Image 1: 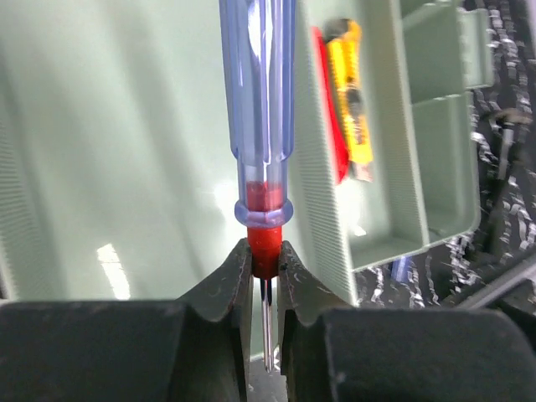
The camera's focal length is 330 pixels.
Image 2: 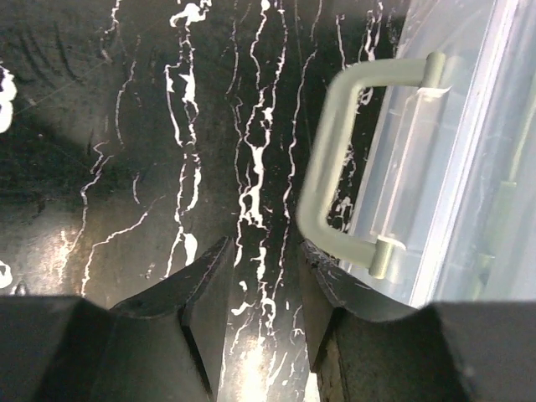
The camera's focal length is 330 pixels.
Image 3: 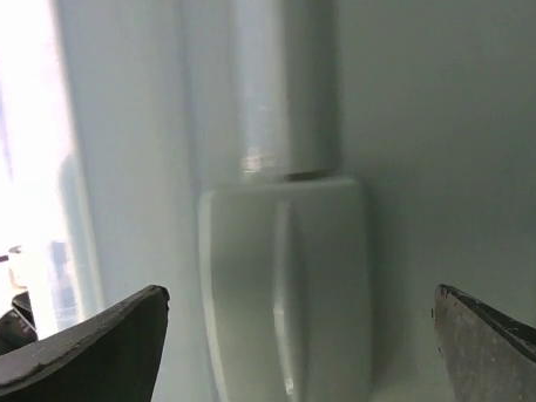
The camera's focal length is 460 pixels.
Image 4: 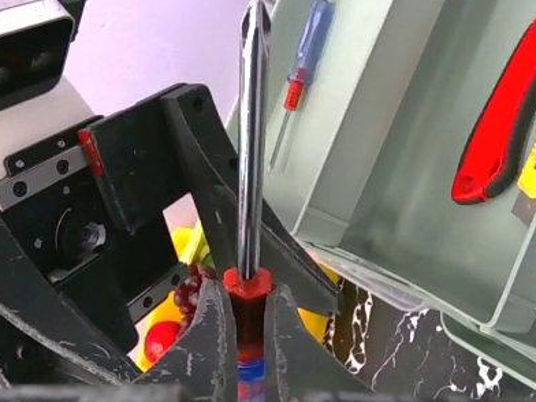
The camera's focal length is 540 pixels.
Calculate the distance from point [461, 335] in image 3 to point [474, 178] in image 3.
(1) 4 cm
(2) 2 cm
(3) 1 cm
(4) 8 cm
(4)
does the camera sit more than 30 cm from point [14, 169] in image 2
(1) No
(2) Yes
(1)
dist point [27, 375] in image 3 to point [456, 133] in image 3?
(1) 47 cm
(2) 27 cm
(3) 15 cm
(3)
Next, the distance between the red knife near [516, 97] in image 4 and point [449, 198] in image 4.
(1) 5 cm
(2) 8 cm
(2)
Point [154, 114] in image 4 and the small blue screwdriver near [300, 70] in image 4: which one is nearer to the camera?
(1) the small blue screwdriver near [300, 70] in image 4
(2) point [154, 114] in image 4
(2)
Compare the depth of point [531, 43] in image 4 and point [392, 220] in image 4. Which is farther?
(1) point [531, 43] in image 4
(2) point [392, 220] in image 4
(2)
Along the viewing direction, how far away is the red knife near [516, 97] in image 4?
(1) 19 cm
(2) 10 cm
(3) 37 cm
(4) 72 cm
(3)
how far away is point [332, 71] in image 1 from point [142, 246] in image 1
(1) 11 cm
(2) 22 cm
(2)
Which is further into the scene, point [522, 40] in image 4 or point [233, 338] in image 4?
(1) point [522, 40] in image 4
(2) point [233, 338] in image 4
(1)
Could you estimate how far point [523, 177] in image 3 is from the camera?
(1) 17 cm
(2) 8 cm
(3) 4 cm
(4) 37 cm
(1)
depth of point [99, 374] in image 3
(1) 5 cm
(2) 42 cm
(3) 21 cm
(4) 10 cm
(4)
